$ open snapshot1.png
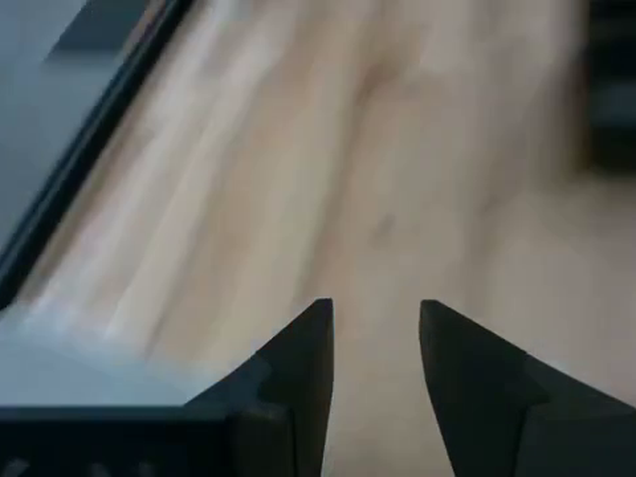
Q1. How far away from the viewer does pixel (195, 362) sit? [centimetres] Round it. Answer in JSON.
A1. {"answer_cm": 31}

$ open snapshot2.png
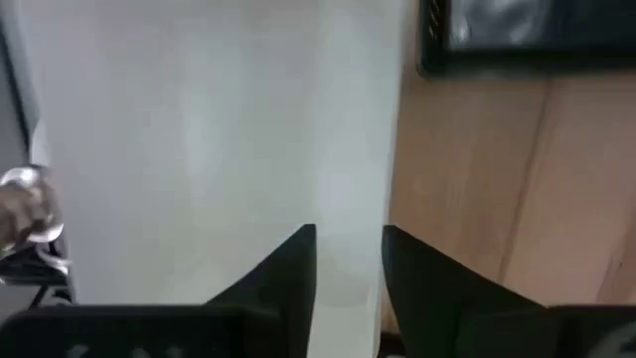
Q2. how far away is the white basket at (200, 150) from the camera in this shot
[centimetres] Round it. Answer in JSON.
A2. {"answer_cm": 21}

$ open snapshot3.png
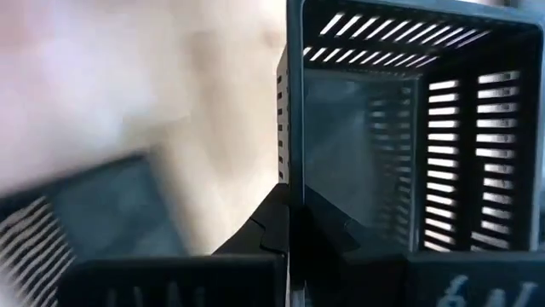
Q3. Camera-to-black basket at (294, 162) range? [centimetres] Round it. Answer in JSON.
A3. {"answer_cm": 9}

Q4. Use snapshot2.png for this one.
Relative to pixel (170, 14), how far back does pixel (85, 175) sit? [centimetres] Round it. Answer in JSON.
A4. {"answer_cm": 3}

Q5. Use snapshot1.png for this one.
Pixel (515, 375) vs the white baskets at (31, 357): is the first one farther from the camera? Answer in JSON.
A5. {"answer": false}

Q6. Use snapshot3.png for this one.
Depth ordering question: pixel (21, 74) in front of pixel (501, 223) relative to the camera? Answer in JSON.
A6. {"answer": false}

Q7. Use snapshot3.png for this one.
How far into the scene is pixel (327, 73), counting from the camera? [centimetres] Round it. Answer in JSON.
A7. {"answer_cm": 16}

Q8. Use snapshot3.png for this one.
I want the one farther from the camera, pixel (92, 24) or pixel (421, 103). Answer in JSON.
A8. {"answer": "pixel (92, 24)"}

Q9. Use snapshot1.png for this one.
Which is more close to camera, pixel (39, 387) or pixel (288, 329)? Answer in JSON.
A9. {"answer": "pixel (288, 329)"}

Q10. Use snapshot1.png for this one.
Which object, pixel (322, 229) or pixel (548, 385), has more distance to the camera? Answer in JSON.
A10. {"answer": "pixel (322, 229)"}

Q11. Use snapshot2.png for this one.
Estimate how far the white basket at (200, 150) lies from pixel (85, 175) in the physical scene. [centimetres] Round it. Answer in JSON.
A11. {"answer_cm": 8}

